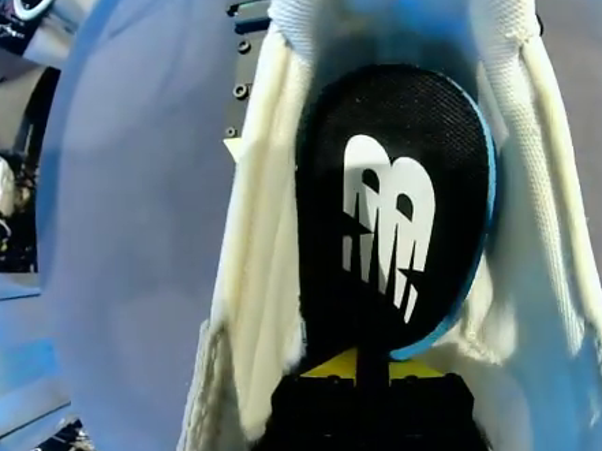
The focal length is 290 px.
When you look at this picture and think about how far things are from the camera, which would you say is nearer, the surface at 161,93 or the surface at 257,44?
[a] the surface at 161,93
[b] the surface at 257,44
b
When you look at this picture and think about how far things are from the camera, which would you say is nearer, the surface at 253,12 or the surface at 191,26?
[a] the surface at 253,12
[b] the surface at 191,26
a
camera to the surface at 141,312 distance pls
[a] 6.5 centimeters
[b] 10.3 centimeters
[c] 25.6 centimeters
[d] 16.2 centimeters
d
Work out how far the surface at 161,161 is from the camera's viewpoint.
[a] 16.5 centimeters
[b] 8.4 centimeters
a
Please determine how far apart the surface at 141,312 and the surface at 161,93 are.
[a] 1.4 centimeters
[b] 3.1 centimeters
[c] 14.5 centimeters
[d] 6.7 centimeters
c
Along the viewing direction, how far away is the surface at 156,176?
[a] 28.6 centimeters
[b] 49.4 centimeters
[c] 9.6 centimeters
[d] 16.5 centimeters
d
